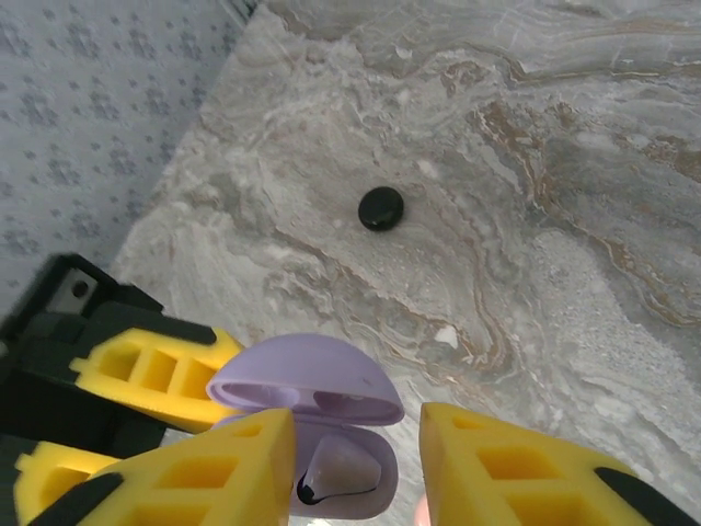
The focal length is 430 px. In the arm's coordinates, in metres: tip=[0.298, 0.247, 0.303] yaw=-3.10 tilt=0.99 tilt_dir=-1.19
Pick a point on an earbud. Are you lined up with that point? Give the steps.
Earbud: pixel (345, 466)
Spot straight below the gripper: (380, 430)
Gap right in the image ≈ -0.005 m
Gap up in the image ≈ -0.009 m
Image right, in the arm's axes = (cos(yaw), sin(yaw)) = (cos(-3.10), sin(-3.10)) = (-0.999, -0.042)
Image up, in the arm's axes = (-sin(yaw), cos(yaw)) = (0.042, -0.999)
Move = gap right × image right + gap up × image up = -0.005 × (-0.999, -0.042) + (-0.009) × (0.042, -0.999) = (0.005, 0.009) m
New position = tip + move = (0.298, 0.247) + (0.005, 0.009) = (0.303, 0.256) m
Distance to move = √(0.005² + 0.009²) = 0.010 m
Lined up (within 0.02 m)? 0.010 < 0.02, so yes
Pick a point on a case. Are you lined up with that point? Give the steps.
Case: pixel (307, 378)
Spot straight below the gripper: (380, 430)
Gap right in the image ≈ -0.009 m
Gap up in the image ≈ 0.009 m
Image right, in the arm's axes = (cos(yaw), sin(yaw)) = (cos(-3.10), sin(-3.10)) = (-0.999, -0.042)
Image up, in the arm's axes = (-sin(yaw), cos(yaw)) = (0.042, -0.999)
Move = gap right × image right + gap up × image up = -0.009 × (-0.999, -0.042) + 0.009 × (0.042, -0.999) = (0.009, -0.009) m
New position = tip + move = (0.298, 0.247) + (0.009, -0.009) = (0.307, 0.238) m
Distance to move = √(0.009² + (-0.009)²) = 0.013 m
Lined up (within 0.02 m)? 0.013 < 0.02, so yes
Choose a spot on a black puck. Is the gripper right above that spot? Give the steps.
Black puck: pixel (381, 207)
Spot straight below the gripper: (380, 430)
Gap right in the image ≈ -0.094 m
Gap up in the image ≈ 0.237 m
Image right, in the arm's axes = (cos(yaw), sin(yaw)) = (cos(-3.10), sin(-3.10)) = (-0.999, -0.042)
Image up, in the arm's axes = (-sin(yaw), cos(yaw)) = (0.042, -0.999)
Move = gap right × image right + gap up × image up = -0.094 × (-0.999, -0.042) + 0.237 × (0.042, -0.999) = (0.104, -0.233) m
New position = tip + move = (0.298, 0.247) + (0.104, -0.233) = (0.402, 0.014) m
Distance to move = √(0.104² + (-0.233)²) = 0.255 m
Lined up (within 0.02 m)? 0.255 ≥ 0.02, so no
